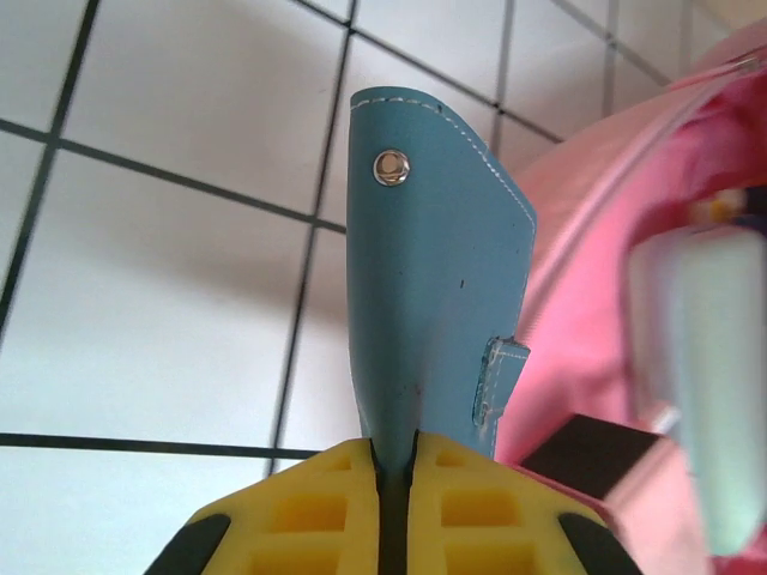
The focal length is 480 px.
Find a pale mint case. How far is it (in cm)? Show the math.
Pixel: (696, 278)
Endpoints: (698, 228), (698, 489)
Span in the image = 489 - 228 = 261 px
Real span ≈ 13.0 cm
Depth = focal length · real span / span in the image = 480 · 13.0 / 261 = 23.9 cm
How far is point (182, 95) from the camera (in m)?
0.187
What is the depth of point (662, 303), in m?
0.236
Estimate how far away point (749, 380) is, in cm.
22.9
